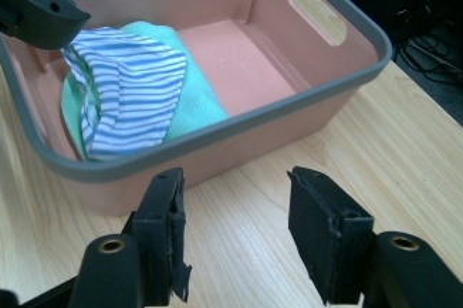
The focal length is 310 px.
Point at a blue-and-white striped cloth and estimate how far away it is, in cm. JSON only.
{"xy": [127, 67], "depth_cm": 27.1}
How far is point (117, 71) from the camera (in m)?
0.257
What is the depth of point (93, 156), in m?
0.229
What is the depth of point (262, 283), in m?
0.226
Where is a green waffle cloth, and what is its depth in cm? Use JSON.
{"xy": [199, 111], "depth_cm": 26.1}
